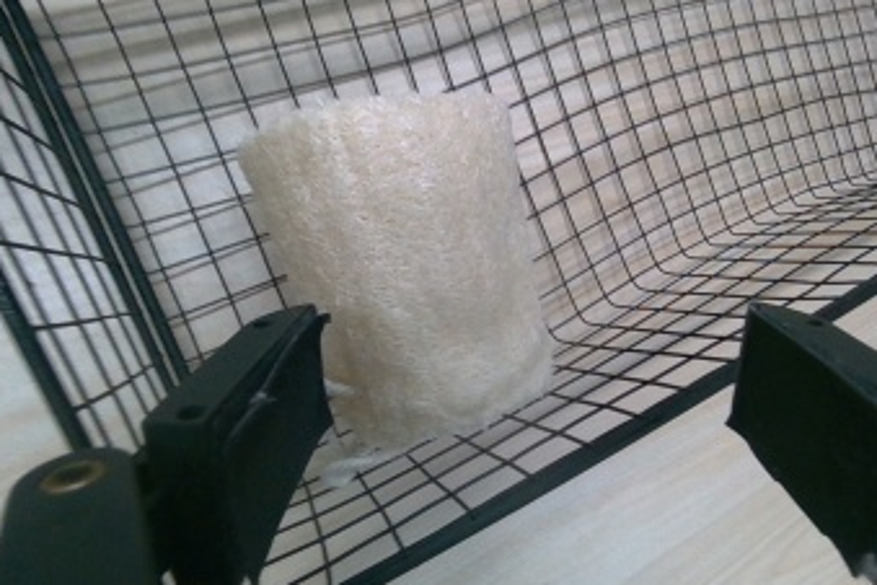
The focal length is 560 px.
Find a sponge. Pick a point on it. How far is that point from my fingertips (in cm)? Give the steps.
Where the fingertips would meet: pixel (524, 337), depth ≈ 11.4 cm
Sponge: pixel (399, 254), depth ≈ 11.4 cm
Forward = object depth - fingertip depth = 11.4 - 11.4 = 0.0 cm
Right of the fingertips ≈ -2.5 cm
Down from the fingertips ≈ -1.7 cm
Total distance = √(forward² + right² + down²) = √(0.0² + (-2.5)² + (-1.7)²) = 3.0 cm
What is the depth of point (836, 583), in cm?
25.1
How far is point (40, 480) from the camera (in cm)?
5.7
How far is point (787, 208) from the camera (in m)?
0.24
